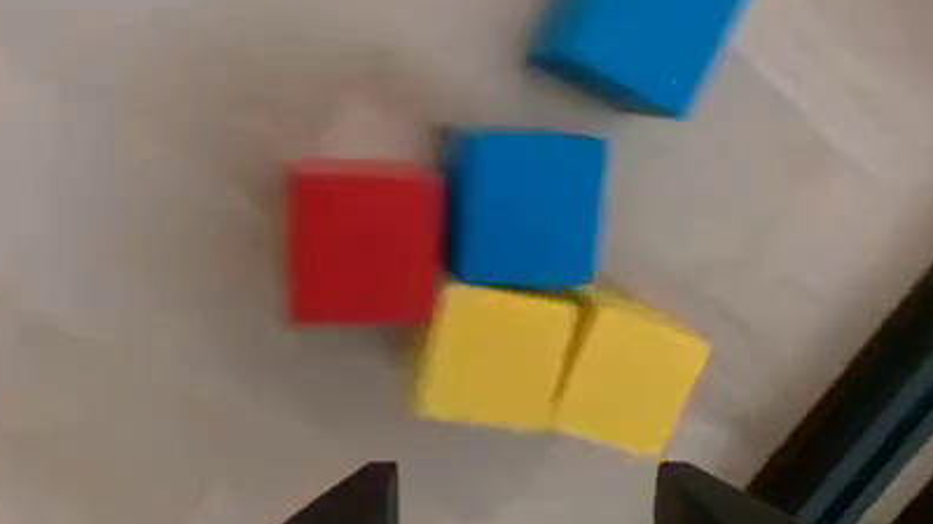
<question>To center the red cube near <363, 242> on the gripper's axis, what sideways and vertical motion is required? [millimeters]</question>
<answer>left by 28 mm, up by 26 mm</answer>
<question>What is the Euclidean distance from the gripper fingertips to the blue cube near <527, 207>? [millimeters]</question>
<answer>64 mm</answer>
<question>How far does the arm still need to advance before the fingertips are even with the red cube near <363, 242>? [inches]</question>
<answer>1.9 in</answer>
